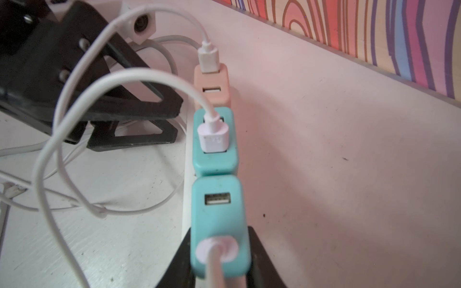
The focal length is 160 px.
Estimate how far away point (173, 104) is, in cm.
12.3
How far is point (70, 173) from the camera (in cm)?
17.7
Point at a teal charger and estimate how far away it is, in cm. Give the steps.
Position in the image: (218, 205)
Edges: (191, 228), (246, 224)
Size in pixels = √((246 − 191)² + (228 − 224)²) = 55 px
True size ≈ 2.4 cm
Depth = focal length × true size / size in pixels = 160 × 2.4 / 55 = 7.0 cm
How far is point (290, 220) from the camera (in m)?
0.133
